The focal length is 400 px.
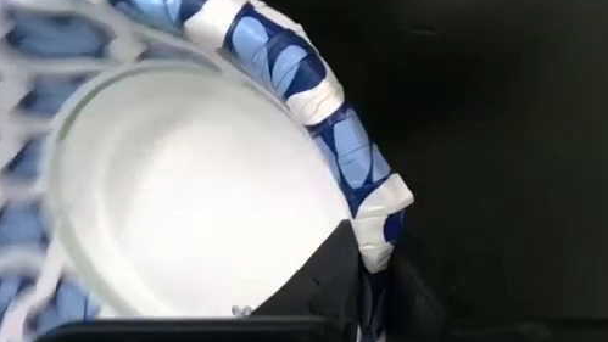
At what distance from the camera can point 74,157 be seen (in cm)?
16.0

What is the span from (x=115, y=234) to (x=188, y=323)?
15.4cm

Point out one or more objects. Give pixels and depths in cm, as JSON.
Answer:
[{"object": "white-and-blue bowl", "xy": [172, 177], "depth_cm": 16.2}]

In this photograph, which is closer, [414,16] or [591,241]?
[414,16]

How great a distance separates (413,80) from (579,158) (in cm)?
7.4

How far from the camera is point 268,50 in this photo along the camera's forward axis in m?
0.085

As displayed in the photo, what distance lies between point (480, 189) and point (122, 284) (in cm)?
15.9

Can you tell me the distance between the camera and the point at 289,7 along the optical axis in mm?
139

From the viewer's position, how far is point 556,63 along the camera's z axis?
133 millimetres

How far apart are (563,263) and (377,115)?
0.113m

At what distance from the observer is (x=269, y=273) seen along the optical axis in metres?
0.163

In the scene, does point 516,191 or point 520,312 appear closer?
point 516,191

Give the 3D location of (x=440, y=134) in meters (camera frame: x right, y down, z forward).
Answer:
(0.054, -0.015, 0.154)

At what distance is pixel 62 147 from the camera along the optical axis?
0.517 feet

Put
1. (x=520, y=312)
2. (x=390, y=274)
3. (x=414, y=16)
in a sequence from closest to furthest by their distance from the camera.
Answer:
(x=390, y=274)
(x=414, y=16)
(x=520, y=312)

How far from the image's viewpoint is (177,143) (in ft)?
0.513

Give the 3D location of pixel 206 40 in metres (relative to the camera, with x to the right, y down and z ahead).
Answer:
(-0.022, -0.029, 0.090)

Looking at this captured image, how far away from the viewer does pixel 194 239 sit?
0.552 ft
